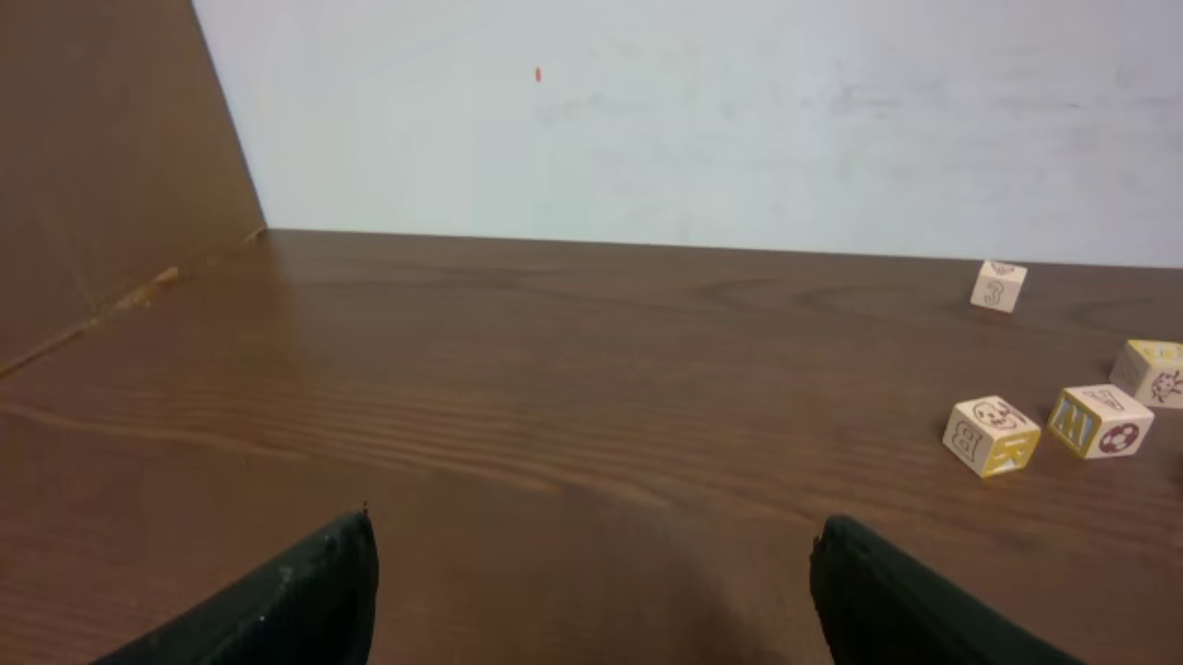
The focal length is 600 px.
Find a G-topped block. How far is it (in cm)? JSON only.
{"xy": [991, 435], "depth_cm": 31.4}
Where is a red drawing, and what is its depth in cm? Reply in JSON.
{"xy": [1119, 436], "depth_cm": 32.6}
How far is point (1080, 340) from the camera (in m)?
0.435
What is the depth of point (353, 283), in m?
0.576
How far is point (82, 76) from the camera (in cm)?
49.6
